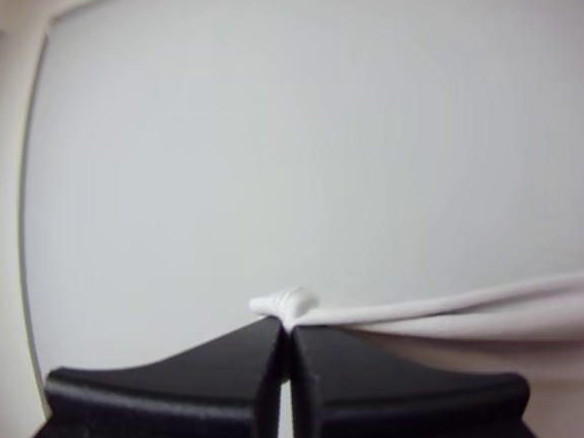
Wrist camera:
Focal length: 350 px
Q1. Judging from the image, how far is point (54, 248) from point (131, 131)?
(1) 0.25 metres (2) 0.18 metres
A1. 1

Q2. Distance from point (84, 176) to point (113, 87)?
(1) 0.16 metres (2) 0.28 metres (3) 0.50 metres
A2. 1

Q3. what is distance of point (147, 128) to the camera
(1) 0.34 metres (2) 0.48 metres
A3. 2

Q4. Give the 3D distance separating point (147, 128) and point (133, 255).
(1) 0.19 metres (2) 0.38 metres
A4. 1

Q5. Is the camera more than 0.9 metres away from point (131, 131)?
(1) No (2) Yes
A5. 1

Q6. Guess how far point (186, 63) is from the lens.
(1) 2.88 metres (2) 1.58 metres (3) 0.86 metres (4) 0.47 metres
A6. 4

